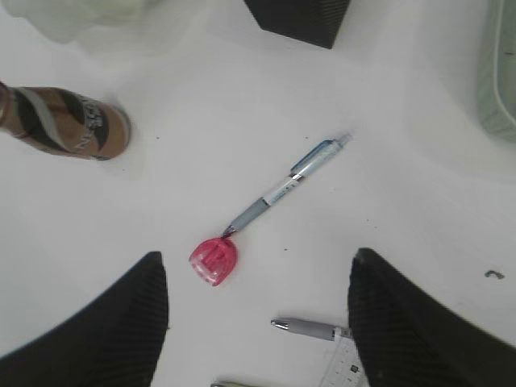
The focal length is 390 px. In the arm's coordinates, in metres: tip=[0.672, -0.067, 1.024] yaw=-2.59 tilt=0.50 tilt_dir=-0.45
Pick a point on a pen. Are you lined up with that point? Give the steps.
Pen: at (328, 148)
Where the gripper would land: (327, 203)
Error right in the picture ≈ 0.002 m
Error up in the picture ≈ 0.048 m
Picture right, in the arm's axes = (cos(yaw), sin(yaw)) = (cos(-2.59), sin(-2.59)) = (-0.852, -0.524)
Picture up, in the arm's axes = (-sin(yaw), cos(yaw)) = (0.524, -0.852)
Move = error right × picture right + error up × picture up = 0.002 × (-0.852, -0.524) + 0.048 × (0.524, -0.852) = (0.023, -0.042) m
Goal = tip + move = (0.672, -0.067) + (0.023, -0.042) = (0.695, -0.109) m
Length of the move = √(0.023² + (-0.042)²) = 0.048 m
Lined up (within 0.02 m)? 0.048 ≥ 0.02, so no
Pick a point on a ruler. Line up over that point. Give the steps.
Ruler: at (344, 372)
Where the gripper would land: (327, 203)
Error right in the picture ≈ 0.016 m
Error up in the picture ≈ -0.139 m
Picture right, in the arm's axes = (cos(yaw), sin(yaw)) = (cos(-2.59), sin(-2.59)) = (-0.852, -0.524)
Picture up, in the arm's axes = (-sin(yaw), cos(yaw)) = (0.524, -0.852)
Move = error right × picture right + error up × picture up = 0.016 × (-0.852, -0.524) + (-0.139) × (0.524, -0.852) = (-0.086, 0.110) m
Goal = tip + move = (0.672, -0.067) + (-0.086, 0.110) = (0.586, 0.043) m
Length of the move = √((-0.086)² + 0.110²) = 0.140 m
Lined up to begin with (within 0.02 m)? 0.140 ≥ 0.02, so no
